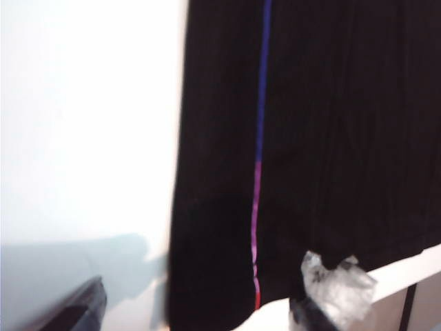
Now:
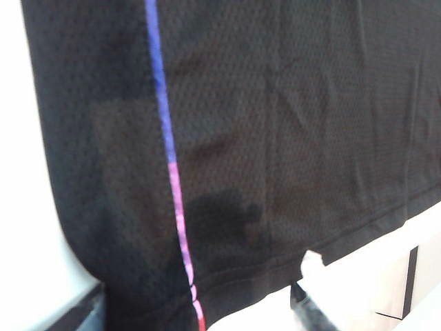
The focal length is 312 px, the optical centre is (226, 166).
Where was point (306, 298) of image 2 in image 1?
on the gripper
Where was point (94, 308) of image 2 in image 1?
on the gripper
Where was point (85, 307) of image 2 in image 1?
on the gripper
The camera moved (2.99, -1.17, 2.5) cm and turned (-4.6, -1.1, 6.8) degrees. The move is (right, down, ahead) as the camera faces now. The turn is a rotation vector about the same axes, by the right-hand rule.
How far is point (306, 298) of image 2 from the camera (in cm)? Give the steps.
Same point in image 1: it moves with the camera, so can't triangulate
Estimated depth ≈ 8.6 cm
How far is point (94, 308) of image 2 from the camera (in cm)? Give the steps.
Same point in image 1: it moves with the camera, so can't triangulate
Estimated depth ≈ 8.8 cm
